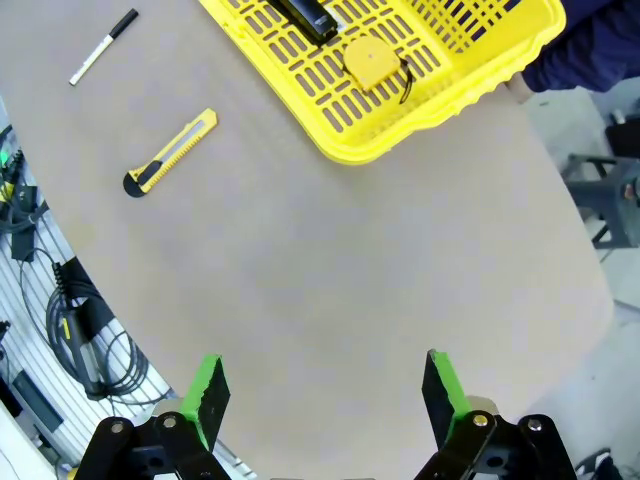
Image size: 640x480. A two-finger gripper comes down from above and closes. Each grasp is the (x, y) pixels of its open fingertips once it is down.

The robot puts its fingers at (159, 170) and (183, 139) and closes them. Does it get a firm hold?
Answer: No

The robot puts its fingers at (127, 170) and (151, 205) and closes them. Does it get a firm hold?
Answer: No

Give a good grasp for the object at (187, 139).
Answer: [[161, 140], [181, 170]]

